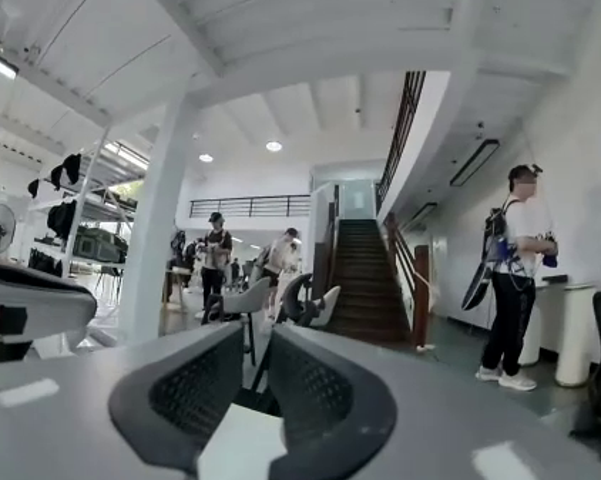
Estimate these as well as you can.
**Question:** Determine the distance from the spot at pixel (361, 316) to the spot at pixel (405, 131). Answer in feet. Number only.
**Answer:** 10.0

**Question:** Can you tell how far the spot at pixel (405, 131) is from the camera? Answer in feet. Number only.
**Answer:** 10.6

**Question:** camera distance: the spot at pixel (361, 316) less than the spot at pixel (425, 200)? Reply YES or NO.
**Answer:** YES

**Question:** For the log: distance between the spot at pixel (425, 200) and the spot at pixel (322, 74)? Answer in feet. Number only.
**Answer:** 12.8

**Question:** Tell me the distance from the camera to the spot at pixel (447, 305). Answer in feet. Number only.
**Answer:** 13.8

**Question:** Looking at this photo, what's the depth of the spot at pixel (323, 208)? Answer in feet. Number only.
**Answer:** 12.9

